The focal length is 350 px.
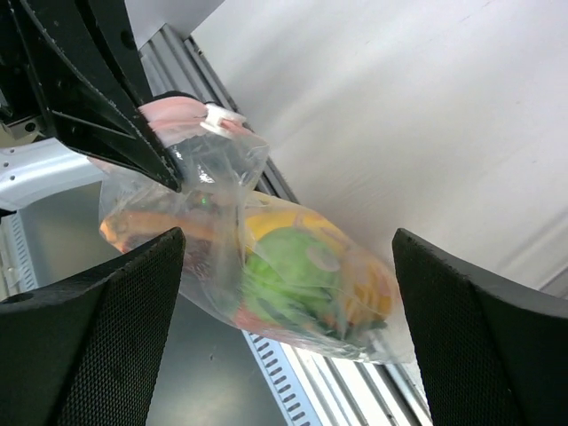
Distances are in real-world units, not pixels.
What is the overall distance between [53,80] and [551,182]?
0.43 m

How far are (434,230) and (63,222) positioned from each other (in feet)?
2.03

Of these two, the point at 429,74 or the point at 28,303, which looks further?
the point at 429,74

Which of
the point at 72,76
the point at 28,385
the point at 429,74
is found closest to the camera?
the point at 28,385

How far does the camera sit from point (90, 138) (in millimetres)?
202

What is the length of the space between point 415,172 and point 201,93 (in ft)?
1.17

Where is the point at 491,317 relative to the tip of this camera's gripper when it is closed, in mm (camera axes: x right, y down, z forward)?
(47, 6, -71)

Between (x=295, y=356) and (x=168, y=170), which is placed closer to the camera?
(x=168, y=170)

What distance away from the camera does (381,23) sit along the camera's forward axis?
1.503ft

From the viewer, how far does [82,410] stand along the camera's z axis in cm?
8.1

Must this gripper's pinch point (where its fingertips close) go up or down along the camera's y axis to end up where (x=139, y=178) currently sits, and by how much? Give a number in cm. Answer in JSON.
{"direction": "up", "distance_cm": 4.1}

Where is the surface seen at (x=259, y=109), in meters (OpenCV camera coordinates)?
(-0.042, -0.157, 0.513)

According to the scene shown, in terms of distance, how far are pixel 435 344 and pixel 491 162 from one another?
0.33 metres

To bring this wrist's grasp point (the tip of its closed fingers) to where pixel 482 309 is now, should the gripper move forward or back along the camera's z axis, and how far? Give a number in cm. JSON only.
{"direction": "back", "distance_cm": 6.7}

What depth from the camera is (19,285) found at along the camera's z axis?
2.072 ft

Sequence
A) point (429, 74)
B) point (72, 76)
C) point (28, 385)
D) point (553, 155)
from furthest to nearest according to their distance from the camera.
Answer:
point (429, 74), point (553, 155), point (72, 76), point (28, 385)

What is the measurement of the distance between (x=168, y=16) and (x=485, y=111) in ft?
1.75

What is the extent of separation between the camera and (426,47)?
0.42m

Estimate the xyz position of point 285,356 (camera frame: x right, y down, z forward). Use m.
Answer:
(-0.003, 0.167, 0.410)

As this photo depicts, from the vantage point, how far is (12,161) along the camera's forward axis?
16.04 inches

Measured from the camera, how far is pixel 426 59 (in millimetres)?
422

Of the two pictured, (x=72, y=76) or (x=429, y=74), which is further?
(x=429, y=74)

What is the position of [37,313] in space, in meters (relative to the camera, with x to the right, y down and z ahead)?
(-0.049, 0.019, 0.067)

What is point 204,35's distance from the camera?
0.58m

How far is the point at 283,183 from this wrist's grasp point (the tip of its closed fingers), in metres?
0.34

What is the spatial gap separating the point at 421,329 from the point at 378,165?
12.67 inches

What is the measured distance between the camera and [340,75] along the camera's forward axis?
470 mm
